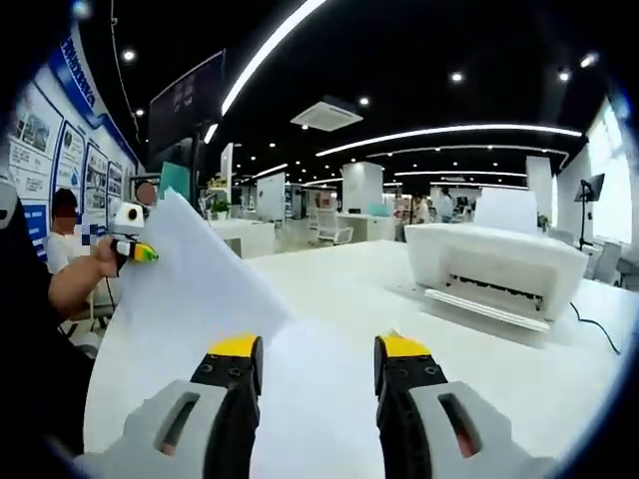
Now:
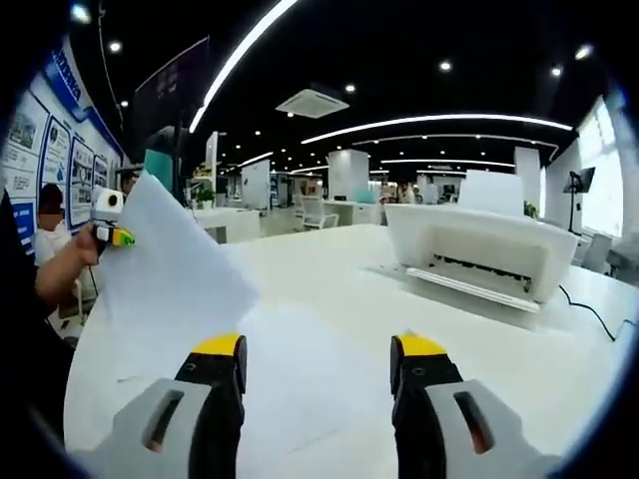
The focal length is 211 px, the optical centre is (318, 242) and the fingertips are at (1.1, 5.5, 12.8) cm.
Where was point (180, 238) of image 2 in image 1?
[201, 253]
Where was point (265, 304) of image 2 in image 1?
[284, 320]
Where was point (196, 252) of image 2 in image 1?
[217, 268]
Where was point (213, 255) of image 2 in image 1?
[234, 271]
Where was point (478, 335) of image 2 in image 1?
[490, 356]
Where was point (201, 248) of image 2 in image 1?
[222, 264]
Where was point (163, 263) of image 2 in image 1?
[184, 278]
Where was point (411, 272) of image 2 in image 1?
[429, 294]
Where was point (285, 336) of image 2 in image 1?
[305, 353]
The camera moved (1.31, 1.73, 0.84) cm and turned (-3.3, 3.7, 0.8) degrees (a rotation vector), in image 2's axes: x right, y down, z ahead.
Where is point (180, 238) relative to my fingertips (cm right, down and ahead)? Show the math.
Match in image 1: (201, 253)
Lens distortion: too large to triangulate
Depth ≈ 24.1 cm
Right of the camera ≈ -18.7 cm
Down from the camera ≈ -0.7 cm
From the fingertips = (right, down, depth) - fingertips = (-18.7, -0.7, 24.1) - (1.1, 5.5, 12.8) = (-19.8, -6.2, 11.3) cm
Between the fingers? no
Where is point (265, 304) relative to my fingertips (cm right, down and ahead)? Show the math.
Match in image 1: (284, 320)
Lens distortion: small
Without the rotation = (284, 320) rotated by (3.3, -3.7, -0.8) degrees = (272, 308)
Disparity in x = 272 - 265 = 7 px, too small to triangulate
Depth ≈ 30.3 cm
Right of the camera ≈ -8.1 cm
Down from the camera ≈ 9.4 cm
From the fingertips = (right, down, depth) - fingertips = (-8.1, 9.4, 30.3) - (1.1, 5.5, 12.8) = (-9.2, 3.9, 17.5) cm
Between the fingers? no
